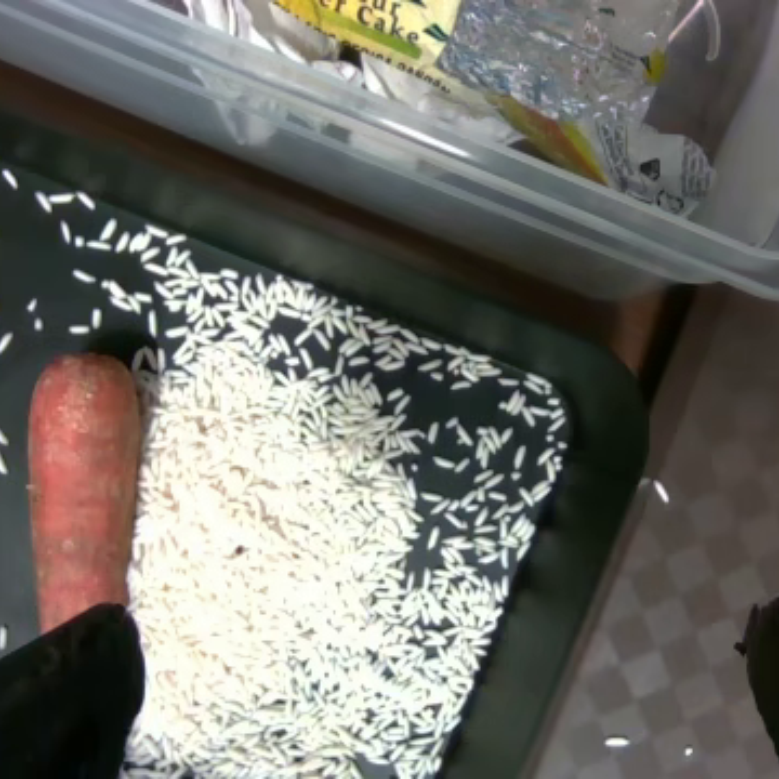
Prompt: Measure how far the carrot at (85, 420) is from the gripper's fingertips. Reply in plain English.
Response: It measures 12.7cm.

